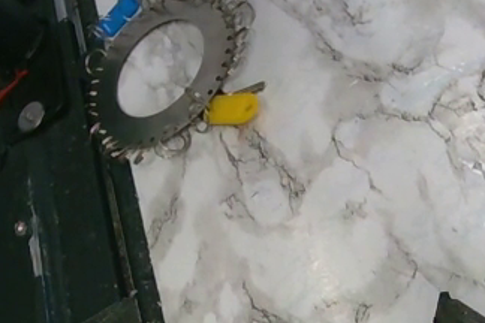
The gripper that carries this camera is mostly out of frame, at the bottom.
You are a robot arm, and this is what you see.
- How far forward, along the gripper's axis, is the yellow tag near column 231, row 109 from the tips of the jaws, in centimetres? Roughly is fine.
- 24 cm.
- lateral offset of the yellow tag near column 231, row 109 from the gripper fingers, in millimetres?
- 45 mm left.
